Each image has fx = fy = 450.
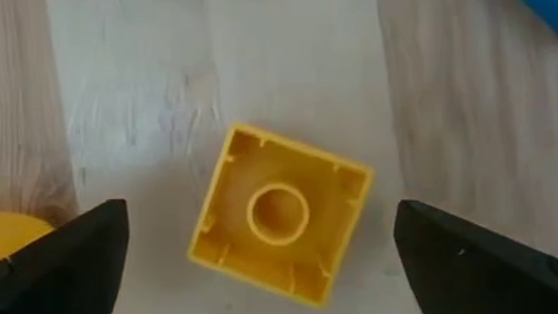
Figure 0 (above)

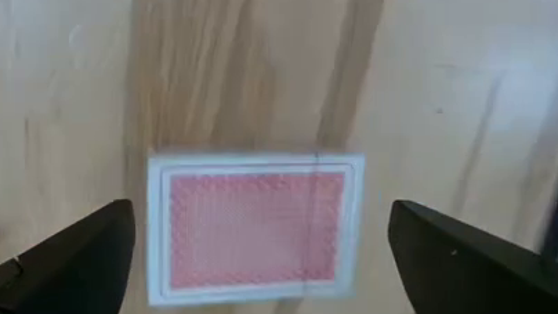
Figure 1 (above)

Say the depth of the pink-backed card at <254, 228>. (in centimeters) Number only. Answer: 20
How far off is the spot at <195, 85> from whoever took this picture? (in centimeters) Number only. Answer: 19
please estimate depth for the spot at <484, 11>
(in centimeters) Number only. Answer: 22
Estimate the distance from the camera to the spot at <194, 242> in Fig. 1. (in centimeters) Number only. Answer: 19
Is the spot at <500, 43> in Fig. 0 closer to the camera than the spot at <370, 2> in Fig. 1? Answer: yes
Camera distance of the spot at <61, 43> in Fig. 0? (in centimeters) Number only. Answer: 12
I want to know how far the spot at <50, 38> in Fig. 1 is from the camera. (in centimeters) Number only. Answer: 17
